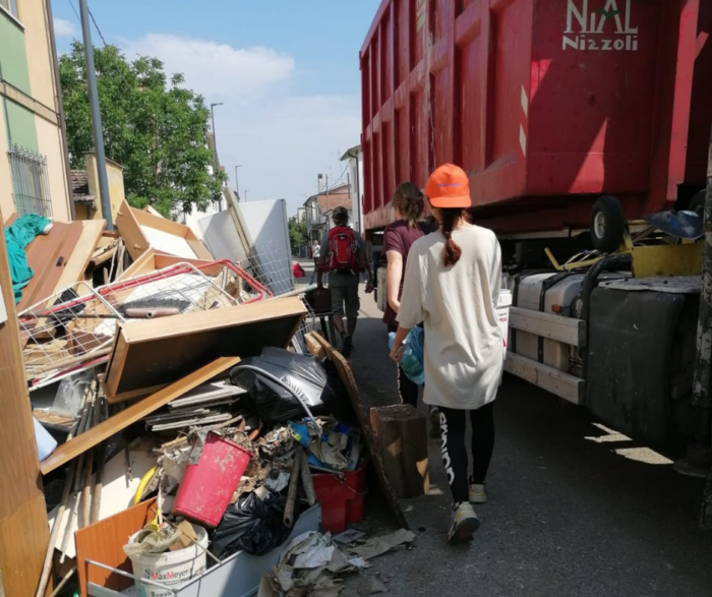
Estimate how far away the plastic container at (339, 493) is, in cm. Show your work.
Opposite edges: (363, 462), (323, 530)
True span: about 38.3 cm
Span in the image = sqrt((363 - 323)^2 + (530 - 462)^2) = 79 px
Focal length: about 580 px
Distance from the camera = focal length * true span / span in the image = 580 * 38.3 / 79 = 281.2 cm
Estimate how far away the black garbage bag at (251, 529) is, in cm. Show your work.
Opposite edges: (213, 530), (291, 530)
True span: about 32.5 cm
Span in the image = 291 - 213 = 78 px
Distance from the camera = focal length * true span / span in the image = 580 * 32.5 / 78 = 241.7 cm
